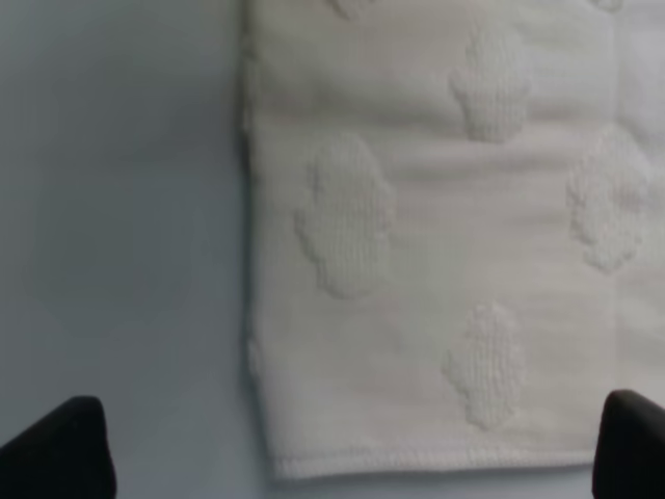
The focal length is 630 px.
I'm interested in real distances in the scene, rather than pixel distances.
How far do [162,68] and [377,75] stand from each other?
0.069 m

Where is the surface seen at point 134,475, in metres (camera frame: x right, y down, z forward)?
(-0.067, 0.075, 0.214)

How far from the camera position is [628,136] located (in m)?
0.204

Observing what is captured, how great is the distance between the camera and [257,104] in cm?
20.3

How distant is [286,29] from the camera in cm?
20.2

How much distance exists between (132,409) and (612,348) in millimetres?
162

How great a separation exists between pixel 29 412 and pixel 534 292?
0.563 ft

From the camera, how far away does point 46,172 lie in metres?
0.206

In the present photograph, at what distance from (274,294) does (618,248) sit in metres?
0.114

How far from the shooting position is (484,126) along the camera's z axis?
204 millimetres

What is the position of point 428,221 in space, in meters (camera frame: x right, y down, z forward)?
(0.031, -0.010, 0.206)

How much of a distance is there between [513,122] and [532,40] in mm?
26

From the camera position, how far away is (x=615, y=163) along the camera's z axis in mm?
205

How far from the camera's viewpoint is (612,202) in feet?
0.680

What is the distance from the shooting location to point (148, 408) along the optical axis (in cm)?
21.2

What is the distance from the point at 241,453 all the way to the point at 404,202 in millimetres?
100

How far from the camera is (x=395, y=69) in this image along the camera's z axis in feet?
0.662

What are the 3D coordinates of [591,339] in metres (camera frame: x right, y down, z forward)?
(0.087, 0.029, 0.215)
